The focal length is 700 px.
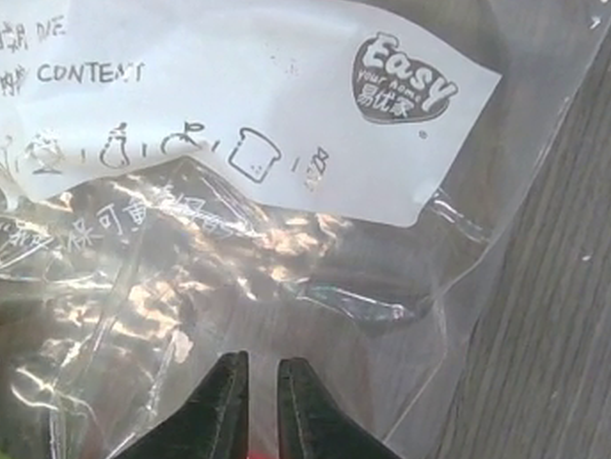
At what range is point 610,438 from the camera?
0.727 feet

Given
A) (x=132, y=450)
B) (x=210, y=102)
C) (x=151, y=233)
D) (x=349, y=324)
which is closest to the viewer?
(x=132, y=450)

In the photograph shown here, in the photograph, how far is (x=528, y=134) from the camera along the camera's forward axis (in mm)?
227

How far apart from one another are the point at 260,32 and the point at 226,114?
19mm

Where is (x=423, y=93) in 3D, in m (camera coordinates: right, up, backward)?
(0.026, 0.030, -0.162)

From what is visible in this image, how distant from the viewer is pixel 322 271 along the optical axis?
0.655ft

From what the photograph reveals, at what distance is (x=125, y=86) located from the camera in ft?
0.508

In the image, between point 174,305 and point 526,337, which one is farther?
point 526,337

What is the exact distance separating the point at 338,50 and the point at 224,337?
8.7cm

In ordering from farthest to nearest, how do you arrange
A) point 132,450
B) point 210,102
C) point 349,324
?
point 349,324, point 210,102, point 132,450

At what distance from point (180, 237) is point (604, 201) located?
0.134 m

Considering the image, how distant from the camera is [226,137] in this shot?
0.156 meters

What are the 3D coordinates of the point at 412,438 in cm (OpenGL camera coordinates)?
(3.4, -6.7, -22.0)

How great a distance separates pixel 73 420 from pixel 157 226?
6.8cm

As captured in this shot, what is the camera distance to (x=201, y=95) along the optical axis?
0.155 metres

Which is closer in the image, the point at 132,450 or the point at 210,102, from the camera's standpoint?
the point at 132,450

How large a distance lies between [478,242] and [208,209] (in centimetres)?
9.1

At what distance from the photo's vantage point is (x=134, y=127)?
15.4 centimetres

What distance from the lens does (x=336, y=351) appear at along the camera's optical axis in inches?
8.31

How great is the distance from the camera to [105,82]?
155 mm

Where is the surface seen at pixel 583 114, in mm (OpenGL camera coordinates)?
(88, 36, -228)

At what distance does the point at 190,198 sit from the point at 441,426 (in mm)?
110

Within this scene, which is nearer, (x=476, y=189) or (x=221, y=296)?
(x=221, y=296)
